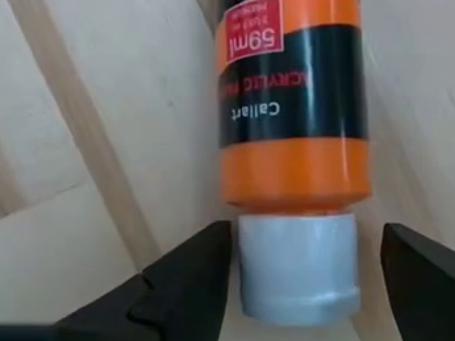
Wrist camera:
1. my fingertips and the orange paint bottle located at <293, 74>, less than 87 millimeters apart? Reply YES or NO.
YES
